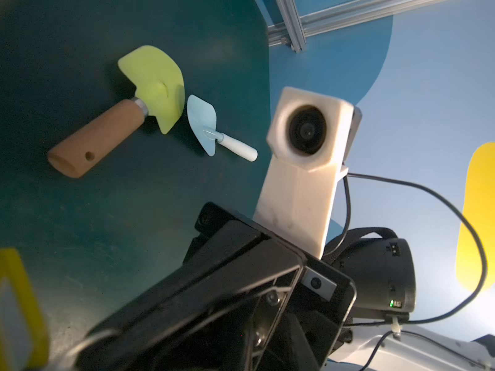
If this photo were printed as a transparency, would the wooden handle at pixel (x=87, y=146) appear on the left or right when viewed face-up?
Left
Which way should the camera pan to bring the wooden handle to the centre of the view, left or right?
Left
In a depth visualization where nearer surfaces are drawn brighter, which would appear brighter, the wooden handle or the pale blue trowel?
The wooden handle
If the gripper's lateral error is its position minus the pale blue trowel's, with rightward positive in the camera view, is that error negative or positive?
Positive
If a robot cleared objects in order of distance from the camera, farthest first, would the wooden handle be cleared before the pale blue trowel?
No
